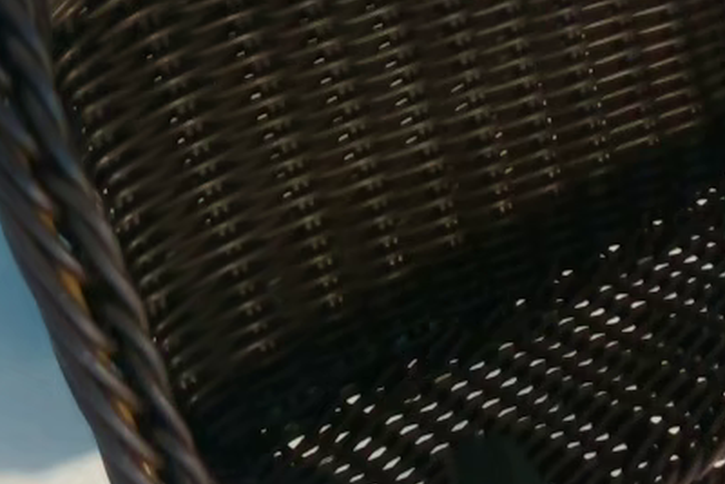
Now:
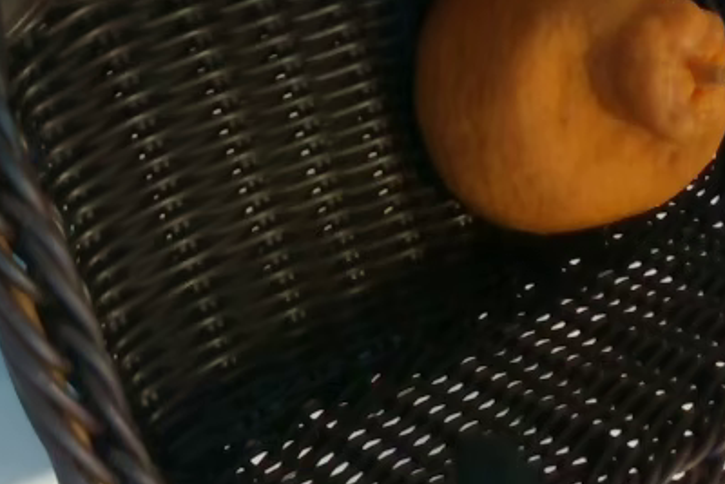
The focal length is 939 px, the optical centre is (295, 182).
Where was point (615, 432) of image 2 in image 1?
[655, 419]
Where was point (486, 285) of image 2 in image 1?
[525, 270]
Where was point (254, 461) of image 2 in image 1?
[291, 445]
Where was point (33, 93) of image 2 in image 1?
[74, 76]
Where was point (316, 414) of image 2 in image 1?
[353, 398]
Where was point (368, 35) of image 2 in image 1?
[409, 19]
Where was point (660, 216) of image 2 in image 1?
[700, 203]
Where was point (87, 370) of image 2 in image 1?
[132, 351]
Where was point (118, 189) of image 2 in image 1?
[158, 173]
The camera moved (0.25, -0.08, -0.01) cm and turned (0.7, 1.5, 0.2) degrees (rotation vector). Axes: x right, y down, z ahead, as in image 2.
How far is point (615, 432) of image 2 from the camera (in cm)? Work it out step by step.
Match in image 1: (655, 419)
Lens distortion: small
With the camera's turn undone = (655, 419) rotated by (-0.7, -1.5, -0.2) degrees = (629, 428)
Shift in x = 629 - 615 = 14 px
Pixels from centre = 629 - 295 = 334 px
Depth = (focal length * move right - pixels from centre * move ahead) / shift = (939 * 0.25 - 334 * (-0.01)) / 14 = (234.75 - (-3.34)) / 14 = 238.09 / 14 = 17.0 cm
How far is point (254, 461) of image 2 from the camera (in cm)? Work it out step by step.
Match in image 1: (291, 445)
Lens distortion: small
With the camera's turn undone = (291, 445) rotated by (-0.7, -1.5, -0.2) degrees = (267, 458)
Shift in x = 267 - 254 = 13 px
Pixels from centre = 267 - 295 = -28 px
Depth = (focal length * move right - pixels from centre * move ahead) / shift = (939 * 0.25 - (-28) * (-0.01)) / 13 = (234.75 - 0.28) / 13 = 234.47 / 13 = 18.0 cm
